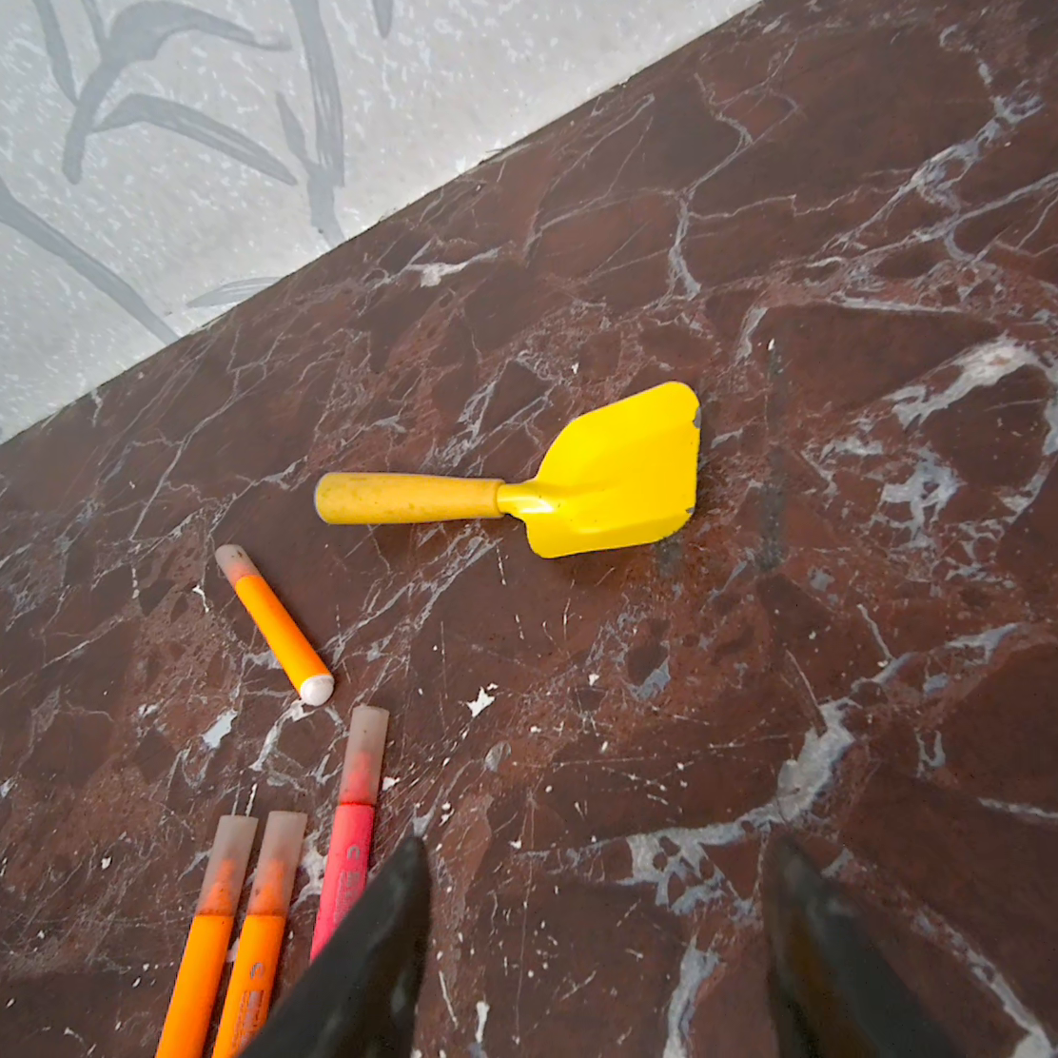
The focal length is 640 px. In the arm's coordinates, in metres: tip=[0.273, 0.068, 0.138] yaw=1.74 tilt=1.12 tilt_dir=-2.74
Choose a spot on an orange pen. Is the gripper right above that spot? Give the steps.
Orange pen: at (303, 667)
Going straight down, the gripper lands at: (772, 916)
Error right in the image ≈ -0.201 m
Error up in the image ≈ 0.100 m
Image right, in the arm's axes = (cos(yaw), sin(yaw)) = (cos(1.74), sin(1.74)) = (-0.168, 0.986)
Image up, in the arm's axes = (-sin(yaw), cos(yaw)) = (-0.986, -0.168)
Move = error right × image right + error up × image up = -0.201 × (-0.168, 0.986) + 0.100 × (-0.986, -0.168) = (-0.065, -0.215) m
Target = tip + move = (0.273, 0.068) + (-0.065, -0.215) = (0.208, -0.147) m
Length of the move = √((-0.065)² + (-0.215)²) = 0.225 m
Lined up (within 0.02 m)? 0.225 ≥ 0.02, so no
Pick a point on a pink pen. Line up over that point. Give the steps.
Pink pen: at (354, 825)
Going straight down, the gripper lands at: (772, 916)
Error right in the image ≈ -0.158 m
Error up in the image ≈ 0.033 m
Image right, in the arm's axes = (cos(yaw), sin(yaw)) = (cos(1.74), sin(1.74)) = (-0.168, 0.986)
Image up, in the arm's axes = (-sin(yaw), cos(yaw)) = (-0.986, -0.168)
Move = error right × image right + error up × image up = -0.158 × (-0.168, 0.986) + 0.033 × (-0.986, -0.168) = (-0.006, -0.161) m
Target = tip + move = (0.273, 0.068) + (-0.006, -0.161) = (0.267, -0.093) m
Length of the move = √((-0.006)² + (-0.161)²) = 0.161 m
Lined up before the move (within 0.02 m)? 0.161 ≥ 0.02, so no
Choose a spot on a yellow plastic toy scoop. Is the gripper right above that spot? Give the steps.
Yellow plastic toy scoop: at (607, 492)
Going straight down, the gripper lands at: (772, 916)
Error right in the image ≈ -0.044 m
Error up in the image ≈ 0.150 m
Image right, in the arm's axes = (cos(yaw), sin(yaw)) = (cos(1.74), sin(1.74)) = (-0.168, 0.986)
Image up, in the arm's axes = (-sin(yaw), cos(yaw)) = (-0.986, -0.168)
Move = error right × image right + error up × image up = -0.044 × (-0.168, 0.986) + 0.150 × (-0.986, -0.168) = (-0.141, -0.069) m
Target = tip + move = (0.273, 0.068) + (-0.141, -0.069) = (0.132, -0.001) m
Length of the move = √((-0.141)² + (-0.069)²) = 0.157 m
Lined up (within 0.02 m)? 0.157 ≥ 0.02, so no
